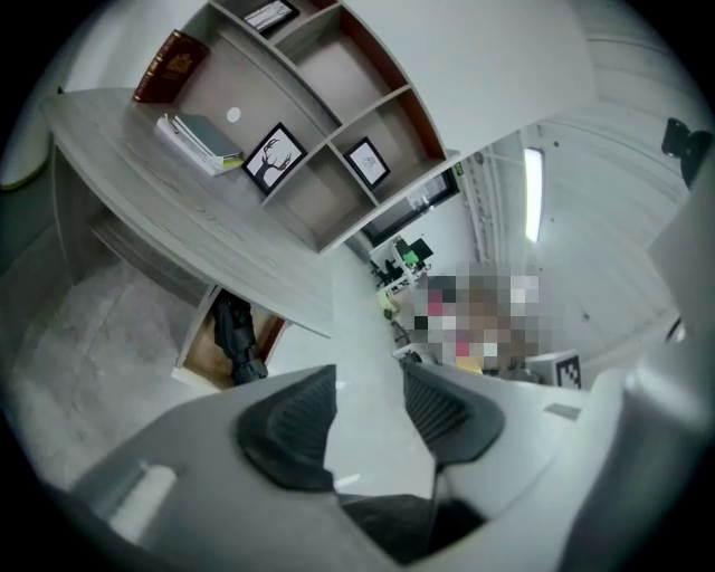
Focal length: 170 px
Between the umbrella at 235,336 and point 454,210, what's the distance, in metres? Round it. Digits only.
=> 4.63
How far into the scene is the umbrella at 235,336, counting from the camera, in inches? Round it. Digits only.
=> 12
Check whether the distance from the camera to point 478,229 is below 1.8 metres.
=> no
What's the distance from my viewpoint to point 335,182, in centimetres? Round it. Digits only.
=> 58
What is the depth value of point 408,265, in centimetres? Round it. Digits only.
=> 331
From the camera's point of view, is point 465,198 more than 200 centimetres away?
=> yes
